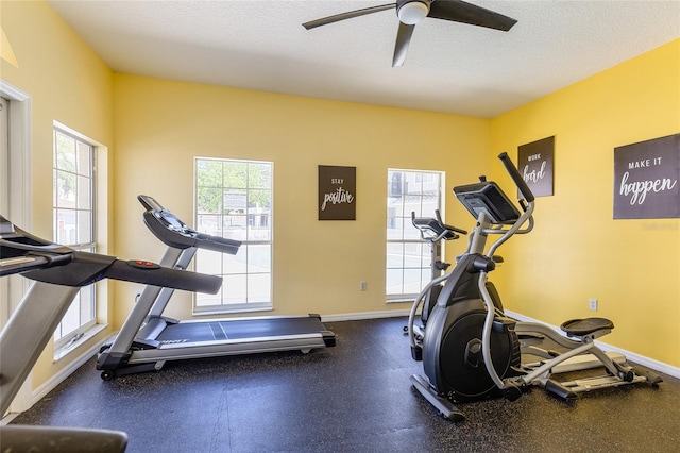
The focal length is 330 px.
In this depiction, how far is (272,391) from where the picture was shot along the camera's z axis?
2.54m

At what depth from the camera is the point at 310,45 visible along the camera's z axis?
2.97 meters

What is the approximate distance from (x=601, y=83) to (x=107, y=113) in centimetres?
520

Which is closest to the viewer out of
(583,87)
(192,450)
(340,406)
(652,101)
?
(192,450)

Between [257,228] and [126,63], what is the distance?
7.14 ft

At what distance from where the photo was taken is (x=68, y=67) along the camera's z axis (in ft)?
8.85

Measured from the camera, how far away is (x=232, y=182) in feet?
13.3

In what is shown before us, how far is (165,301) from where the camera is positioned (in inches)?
134

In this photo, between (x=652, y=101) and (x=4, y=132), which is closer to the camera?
(x=4, y=132)

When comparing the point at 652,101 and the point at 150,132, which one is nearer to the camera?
the point at 652,101

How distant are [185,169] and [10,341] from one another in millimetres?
2974

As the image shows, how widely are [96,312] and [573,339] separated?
4.70 metres

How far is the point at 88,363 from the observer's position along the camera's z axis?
116 inches

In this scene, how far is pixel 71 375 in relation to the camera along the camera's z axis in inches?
107

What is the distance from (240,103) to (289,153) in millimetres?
814

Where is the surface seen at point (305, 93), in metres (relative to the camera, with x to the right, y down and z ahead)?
(-0.43, -1.65, 4.05)

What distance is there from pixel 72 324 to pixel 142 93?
2482 millimetres

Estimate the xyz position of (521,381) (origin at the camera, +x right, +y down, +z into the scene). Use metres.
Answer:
(1.33, 1.13, 2.40)

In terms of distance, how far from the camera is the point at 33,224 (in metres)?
2.28

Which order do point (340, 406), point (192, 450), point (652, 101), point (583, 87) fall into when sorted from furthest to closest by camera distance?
point (583, 87) > point (652, 101) > point (340, 406) > point (192, 450)

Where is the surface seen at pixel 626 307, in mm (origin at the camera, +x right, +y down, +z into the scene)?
(2799, 794, 3203)

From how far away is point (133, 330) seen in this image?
276cm

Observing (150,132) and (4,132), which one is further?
(150,132)
